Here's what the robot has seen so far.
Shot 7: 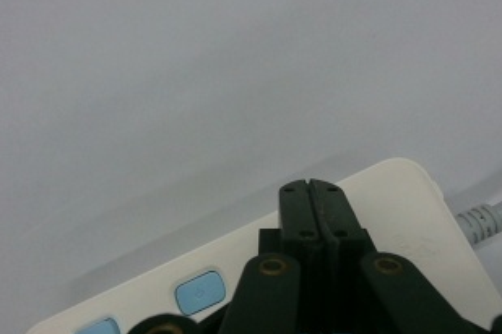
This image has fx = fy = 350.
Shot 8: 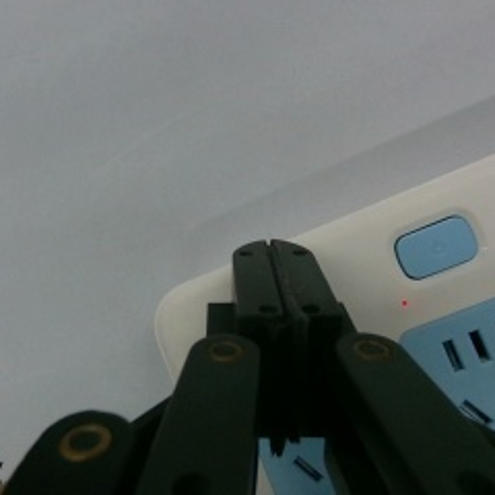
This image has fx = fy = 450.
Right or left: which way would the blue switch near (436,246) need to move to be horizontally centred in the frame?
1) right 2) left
2) left
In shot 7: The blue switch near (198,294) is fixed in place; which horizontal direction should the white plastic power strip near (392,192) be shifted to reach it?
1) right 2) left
2) left
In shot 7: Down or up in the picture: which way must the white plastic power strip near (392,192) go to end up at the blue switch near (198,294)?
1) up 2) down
2) down
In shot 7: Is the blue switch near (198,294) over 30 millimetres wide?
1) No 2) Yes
1) No
